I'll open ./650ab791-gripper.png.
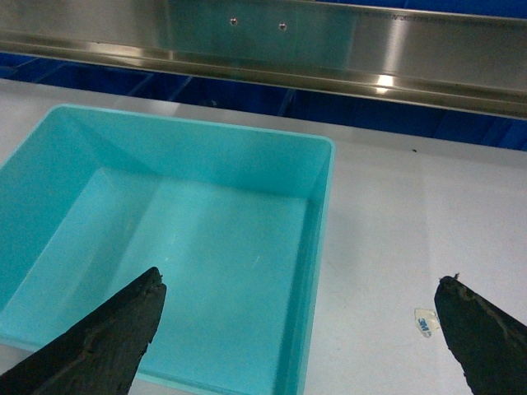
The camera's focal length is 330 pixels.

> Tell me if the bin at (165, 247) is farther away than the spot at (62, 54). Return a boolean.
False
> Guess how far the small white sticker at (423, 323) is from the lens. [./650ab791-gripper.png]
The camera is 12.6 inches from the small white sticker at (423, 323).
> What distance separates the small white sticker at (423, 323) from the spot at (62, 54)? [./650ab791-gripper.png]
They're about 21.8 inches apart.
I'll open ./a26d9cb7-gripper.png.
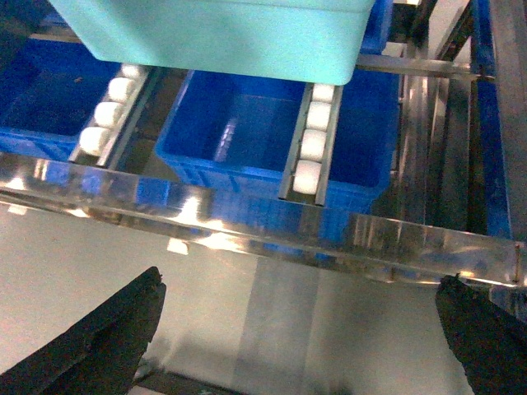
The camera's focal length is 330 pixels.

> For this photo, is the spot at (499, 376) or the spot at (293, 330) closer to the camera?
The spot at (499, 376).
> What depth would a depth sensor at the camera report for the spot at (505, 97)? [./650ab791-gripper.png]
Around 14.5 inches.
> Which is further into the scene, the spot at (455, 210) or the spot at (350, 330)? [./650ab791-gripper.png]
The spot at (455, 210) is further.
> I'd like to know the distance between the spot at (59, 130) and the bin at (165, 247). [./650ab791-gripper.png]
I get 7.2 inches.
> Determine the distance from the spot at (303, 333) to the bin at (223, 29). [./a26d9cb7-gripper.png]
approx 28.1 inches
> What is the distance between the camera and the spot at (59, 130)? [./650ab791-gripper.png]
Close to 14.7 inches.
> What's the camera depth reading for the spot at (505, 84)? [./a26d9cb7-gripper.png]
About 13.4 inches.
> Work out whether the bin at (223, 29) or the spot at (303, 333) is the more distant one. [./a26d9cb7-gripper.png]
I'd go with the spot at (303, 333).
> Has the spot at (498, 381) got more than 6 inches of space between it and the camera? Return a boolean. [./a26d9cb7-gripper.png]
False
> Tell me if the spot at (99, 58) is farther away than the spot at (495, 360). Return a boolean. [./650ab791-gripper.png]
True
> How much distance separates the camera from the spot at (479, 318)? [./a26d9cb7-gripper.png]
Close to 3.2 inches.
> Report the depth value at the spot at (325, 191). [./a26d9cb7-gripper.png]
Roughly 11.9 inches from the viewpoint.
